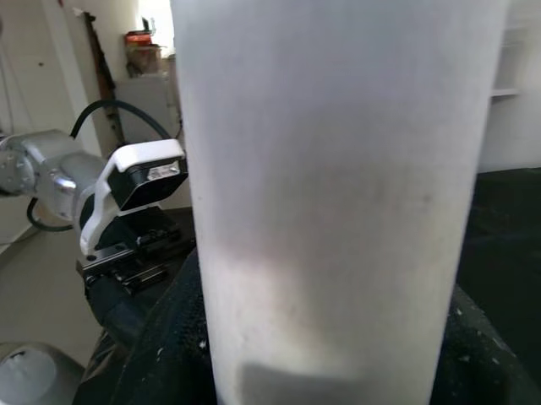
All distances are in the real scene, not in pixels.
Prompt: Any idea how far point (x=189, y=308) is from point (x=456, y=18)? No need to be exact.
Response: 64 millimeters

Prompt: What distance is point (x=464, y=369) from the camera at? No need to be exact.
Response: 62 millimeters

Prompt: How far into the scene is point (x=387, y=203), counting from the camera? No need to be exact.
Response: 54 millimeters

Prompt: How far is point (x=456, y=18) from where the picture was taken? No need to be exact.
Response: 46 millimeters

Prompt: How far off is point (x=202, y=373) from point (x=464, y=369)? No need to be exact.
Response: 47 millimeters

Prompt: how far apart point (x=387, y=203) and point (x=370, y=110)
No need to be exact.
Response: 15 millimeters

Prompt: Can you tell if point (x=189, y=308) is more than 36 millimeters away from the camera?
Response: Yes

